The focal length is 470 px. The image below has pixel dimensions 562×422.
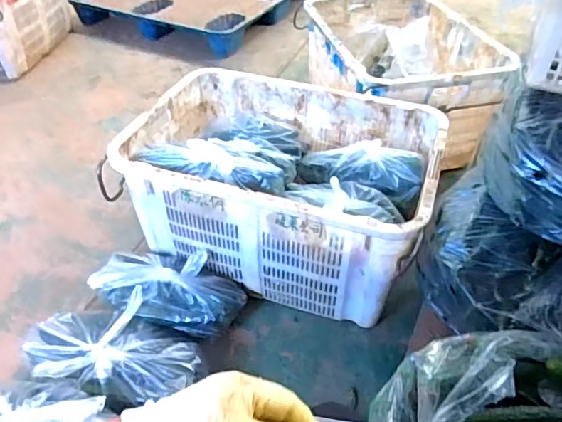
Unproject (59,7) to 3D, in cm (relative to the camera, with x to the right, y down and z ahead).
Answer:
(-106.3, -97.5, 228.2)

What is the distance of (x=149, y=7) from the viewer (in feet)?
7.71

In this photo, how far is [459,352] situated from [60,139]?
58.84 inches

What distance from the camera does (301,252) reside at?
38.70 inches

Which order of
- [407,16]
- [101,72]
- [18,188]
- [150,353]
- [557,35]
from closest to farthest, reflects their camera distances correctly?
[557,35], [150,353], [18,188], [407,16], [101,72]

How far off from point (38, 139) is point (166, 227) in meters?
0.86

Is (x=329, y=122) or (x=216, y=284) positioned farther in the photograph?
(x=329, y=122)

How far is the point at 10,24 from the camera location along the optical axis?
1923 mm

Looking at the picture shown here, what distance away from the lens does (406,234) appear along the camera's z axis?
837 millimetres

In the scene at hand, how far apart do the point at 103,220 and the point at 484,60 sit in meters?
1.25

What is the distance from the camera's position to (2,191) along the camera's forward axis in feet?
4.70

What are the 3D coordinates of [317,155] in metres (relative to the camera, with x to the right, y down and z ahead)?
(0.094, -0.142, 1.214)

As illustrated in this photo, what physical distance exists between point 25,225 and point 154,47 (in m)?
1.34

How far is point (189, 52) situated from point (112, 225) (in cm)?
133.2

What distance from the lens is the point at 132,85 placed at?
2031mm

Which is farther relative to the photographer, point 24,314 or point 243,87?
point 243,87

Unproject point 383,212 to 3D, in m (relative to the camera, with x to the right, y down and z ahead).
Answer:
(0.214, 0.003, 0.989)

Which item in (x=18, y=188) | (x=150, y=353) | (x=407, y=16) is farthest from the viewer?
(x=407, y=16)

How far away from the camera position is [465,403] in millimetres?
648

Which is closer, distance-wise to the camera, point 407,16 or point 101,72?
point 407,16

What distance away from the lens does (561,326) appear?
77.4 centimetres

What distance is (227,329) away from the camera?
106.4cm

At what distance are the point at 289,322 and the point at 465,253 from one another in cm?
46.1
